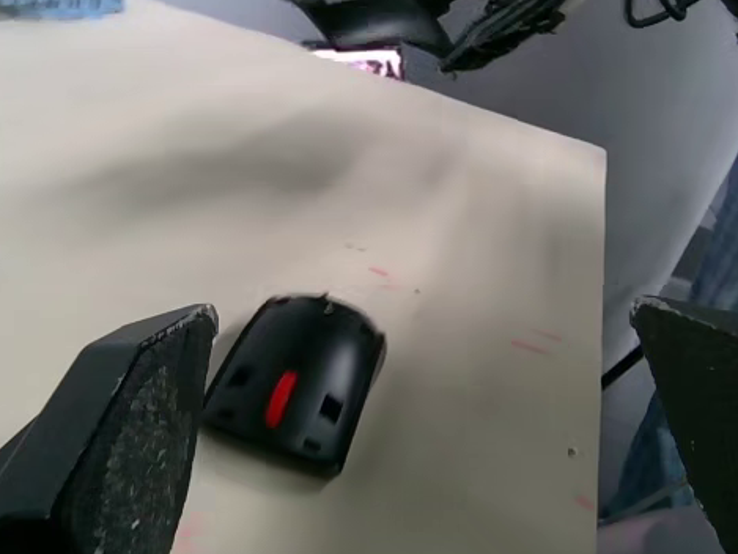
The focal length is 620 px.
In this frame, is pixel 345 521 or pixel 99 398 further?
pixel 345 521

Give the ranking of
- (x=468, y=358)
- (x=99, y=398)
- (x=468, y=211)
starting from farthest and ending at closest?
(x=468, y=211) > (x=468, y=358) > (x=99, y=398)

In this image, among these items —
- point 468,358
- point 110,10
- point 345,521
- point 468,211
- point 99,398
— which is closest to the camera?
point 99,398

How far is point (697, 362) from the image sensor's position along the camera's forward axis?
85 millimetres

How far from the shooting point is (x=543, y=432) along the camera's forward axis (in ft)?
0.91

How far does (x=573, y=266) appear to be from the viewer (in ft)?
1.37

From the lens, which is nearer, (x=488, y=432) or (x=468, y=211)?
(x=488, y=432)

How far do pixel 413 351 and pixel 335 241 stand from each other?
10.7 centimetres

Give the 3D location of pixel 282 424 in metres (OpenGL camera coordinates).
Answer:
(-0.031, -0.052, -0.222)

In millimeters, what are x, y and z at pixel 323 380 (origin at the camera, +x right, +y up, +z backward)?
(-18, -40, -243)

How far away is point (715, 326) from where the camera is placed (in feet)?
0.27

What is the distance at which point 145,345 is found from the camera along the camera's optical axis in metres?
0.08

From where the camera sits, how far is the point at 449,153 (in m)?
0.56

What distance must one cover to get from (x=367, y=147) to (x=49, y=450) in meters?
0.49

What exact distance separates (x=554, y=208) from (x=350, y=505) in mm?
354

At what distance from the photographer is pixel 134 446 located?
0.230ft

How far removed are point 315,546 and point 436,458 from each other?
6.6cm

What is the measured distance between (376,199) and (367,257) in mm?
83

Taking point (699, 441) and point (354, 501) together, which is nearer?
point (699, 441)

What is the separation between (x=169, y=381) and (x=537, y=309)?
0.31 meters

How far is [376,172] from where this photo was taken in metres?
0.49

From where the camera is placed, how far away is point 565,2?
354mm

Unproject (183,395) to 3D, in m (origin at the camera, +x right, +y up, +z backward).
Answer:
(-0.027, -0.017, -0.089)
